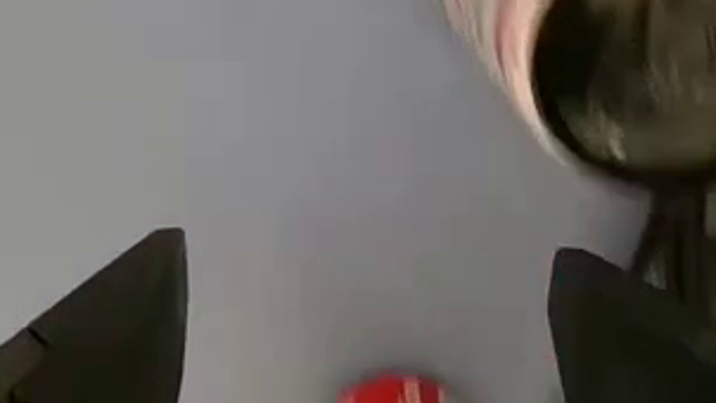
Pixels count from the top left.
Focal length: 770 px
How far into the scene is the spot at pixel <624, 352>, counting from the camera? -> 8.6 cm.
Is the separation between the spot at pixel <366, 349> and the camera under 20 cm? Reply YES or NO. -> NO.
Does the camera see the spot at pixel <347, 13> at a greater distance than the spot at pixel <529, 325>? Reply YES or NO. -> NO.
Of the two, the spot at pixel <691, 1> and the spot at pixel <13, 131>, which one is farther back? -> The spot at pixel <13, 131>.
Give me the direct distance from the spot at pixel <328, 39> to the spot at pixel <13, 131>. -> 12.8 cm.
